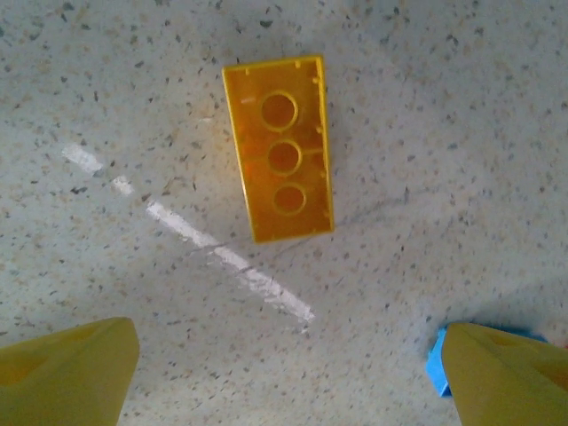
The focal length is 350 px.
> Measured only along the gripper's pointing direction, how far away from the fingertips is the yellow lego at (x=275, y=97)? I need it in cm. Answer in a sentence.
The axial distance from the jaws to the yellow lego at (x=275, y=97) is 5 centimetres.
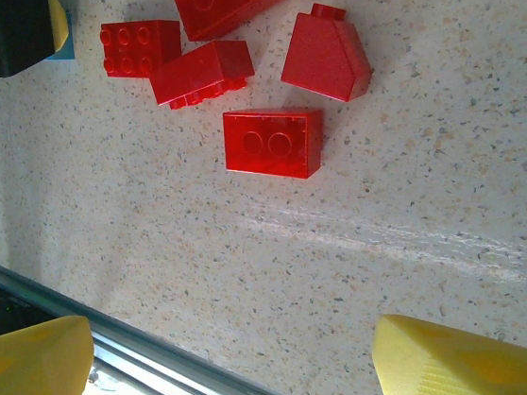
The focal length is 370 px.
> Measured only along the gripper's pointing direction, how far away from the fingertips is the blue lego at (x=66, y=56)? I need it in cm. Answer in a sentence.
The axial distance from the jaws to the blue lego at (x=66, y=56) is 22 centimetres.
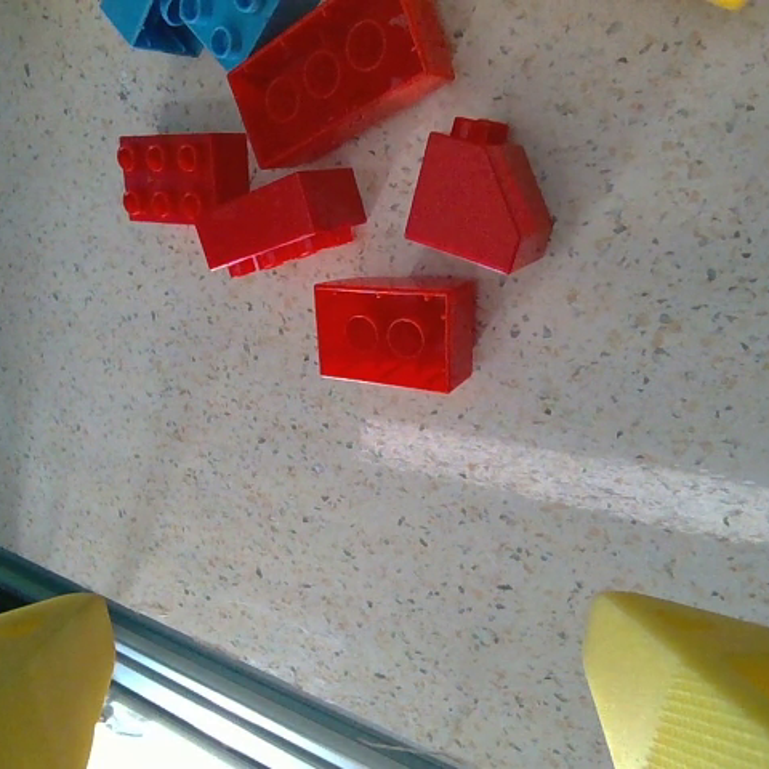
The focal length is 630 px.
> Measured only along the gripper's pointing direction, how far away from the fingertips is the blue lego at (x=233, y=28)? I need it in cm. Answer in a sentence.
The axial distance from the jaws to the blue lego at (x=233, y=28) is 16 centimetres.
